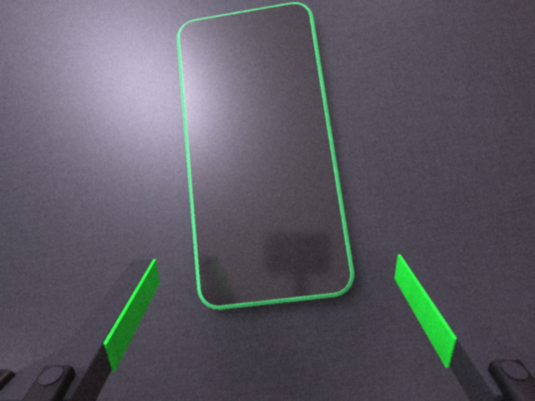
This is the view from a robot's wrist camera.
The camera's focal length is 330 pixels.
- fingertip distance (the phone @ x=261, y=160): 6.5 centimeters
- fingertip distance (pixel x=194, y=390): 8.8 centimeters
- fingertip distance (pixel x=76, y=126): 14.8 centimeters
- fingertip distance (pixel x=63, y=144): 14.8 centimeters
